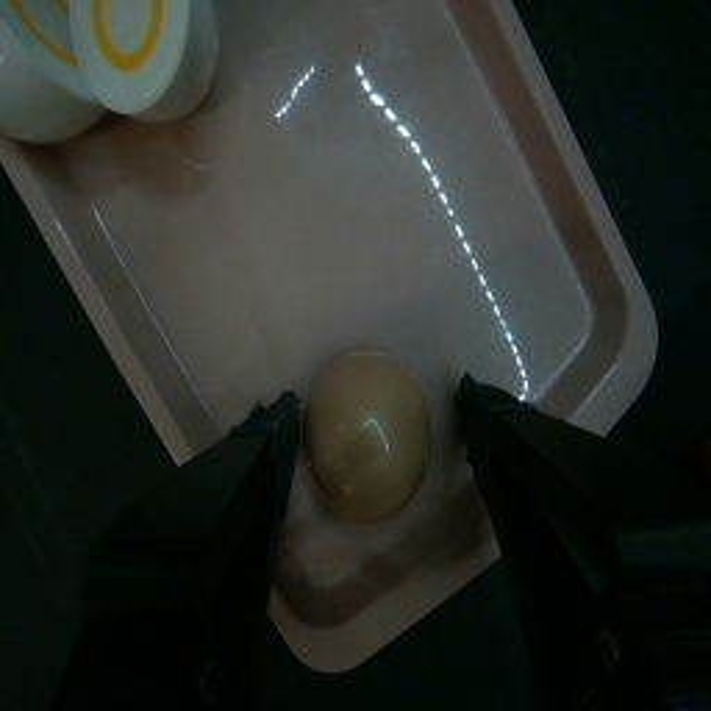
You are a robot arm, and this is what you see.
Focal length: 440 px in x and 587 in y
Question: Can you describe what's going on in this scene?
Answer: In a dimly lit view, two dark gripper fingers are on either side of a smooth, brownish object resting on a shiny, light-coloured tray. Two white objects with yellow-orange ring markings are at the upper left. The surroundings are very dark.

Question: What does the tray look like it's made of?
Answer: Glossy hard plastic

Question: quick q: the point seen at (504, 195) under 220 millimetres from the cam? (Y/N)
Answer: Y

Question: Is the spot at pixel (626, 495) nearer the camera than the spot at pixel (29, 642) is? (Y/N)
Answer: Y

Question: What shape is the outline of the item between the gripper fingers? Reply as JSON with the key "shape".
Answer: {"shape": "oval"}

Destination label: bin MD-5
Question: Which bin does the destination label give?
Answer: Bin MD-5

